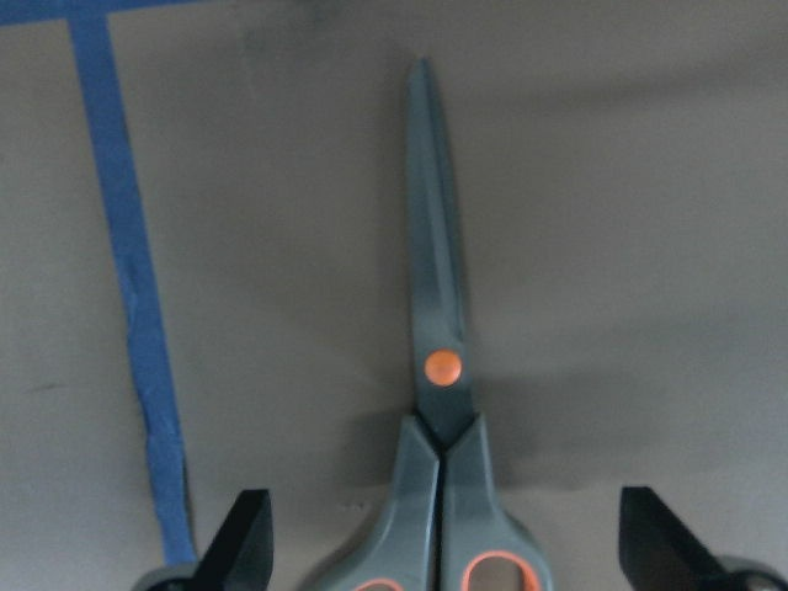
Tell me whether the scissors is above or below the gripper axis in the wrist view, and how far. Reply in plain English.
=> Nudge it 0.042 metres up.
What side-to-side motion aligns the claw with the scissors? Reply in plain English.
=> From here, 0.001 metres to the left.
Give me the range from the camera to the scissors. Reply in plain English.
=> About 0.153 metres.
